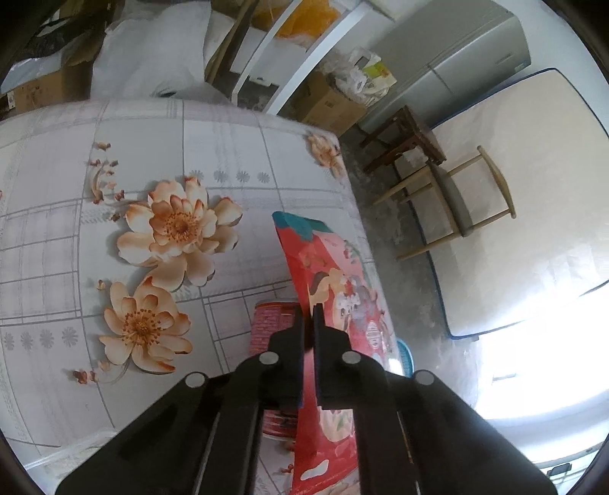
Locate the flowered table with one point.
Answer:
(114, 145)

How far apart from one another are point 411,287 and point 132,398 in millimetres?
1263

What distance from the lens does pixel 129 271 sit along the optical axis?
133 millimetres

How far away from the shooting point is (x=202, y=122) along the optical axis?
0.207 meters

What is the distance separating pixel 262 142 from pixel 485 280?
4.717 feet

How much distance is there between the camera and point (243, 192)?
0.211 meters

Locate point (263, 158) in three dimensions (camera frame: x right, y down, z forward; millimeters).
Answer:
(-45, -108, 239)

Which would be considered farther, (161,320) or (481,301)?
(481,301)

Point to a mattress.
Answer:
[533,213]

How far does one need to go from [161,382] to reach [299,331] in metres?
0.112

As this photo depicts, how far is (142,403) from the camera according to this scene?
0.106 m

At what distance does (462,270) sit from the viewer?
121.0 cm

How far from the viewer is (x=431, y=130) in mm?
1303

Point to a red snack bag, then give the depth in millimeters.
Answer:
[335, 289], 151 millimeters

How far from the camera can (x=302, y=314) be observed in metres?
0.113

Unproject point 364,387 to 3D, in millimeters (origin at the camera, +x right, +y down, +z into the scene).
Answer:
(18, 40, 63)

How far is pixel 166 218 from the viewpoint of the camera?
161mm

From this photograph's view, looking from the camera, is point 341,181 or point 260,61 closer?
point 341,181

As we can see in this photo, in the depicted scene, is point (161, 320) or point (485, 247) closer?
point (161, 320)

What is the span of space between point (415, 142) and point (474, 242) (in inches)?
26.99
